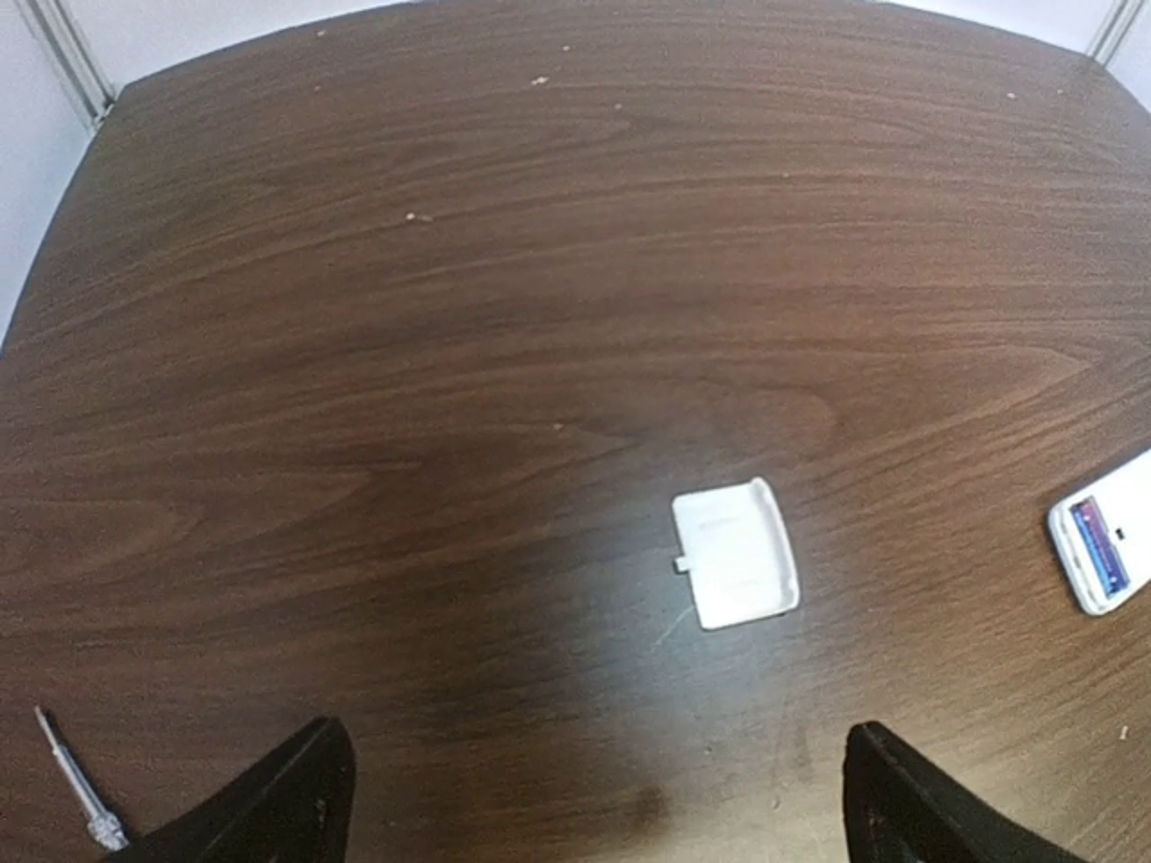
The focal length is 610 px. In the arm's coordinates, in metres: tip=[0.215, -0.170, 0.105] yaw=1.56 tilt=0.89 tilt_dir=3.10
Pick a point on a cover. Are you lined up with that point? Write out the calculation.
Cover: pixel (732, 558)
Spot straight below the gripper: (581, 747)
Gap right in the picture ≈ 0.052 m
Gap up in the picture ≈ 0.066 m
Picture right, in the arm's axes = (cos(yaw), sin(yaw)) = (cos(1.56), sin(1.56)) = (0.011, 1.000)
Picture up, in the arm's axes = (-sin(yaw), cos(yaw)) = (-1.000, 0.011)
Move = gap right × picture right + gap up × picture up = 0.052 × (0.011, 1.000) + 0.066 × (-1.000, 0.011) = (-0.065, 0.053) m
New position = tip + move = (0.215, -0.170) + (-0.065, 0.053) = (0.150, -0.117) m
Distance to move = √((-0.065)² + 0.053²) = 0.084 m
Lined up (within 0.02 m)? 0.084 ≥ 0.02, so no
